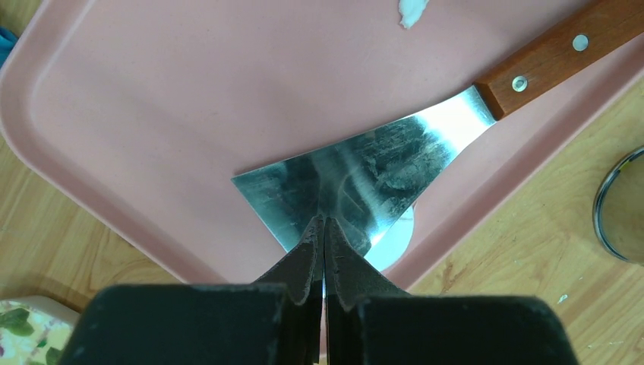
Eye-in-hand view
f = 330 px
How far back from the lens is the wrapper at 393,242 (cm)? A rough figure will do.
Estimated at 18cm.
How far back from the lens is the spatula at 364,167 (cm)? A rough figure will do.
Estimated at 17cm.
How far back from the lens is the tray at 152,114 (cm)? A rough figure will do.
Estimated at 17cm.
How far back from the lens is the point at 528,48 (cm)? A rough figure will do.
Estimated at 15cm.
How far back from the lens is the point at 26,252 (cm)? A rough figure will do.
Estimated at 19cm.
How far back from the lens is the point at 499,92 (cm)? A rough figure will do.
Estimated at 15cm.
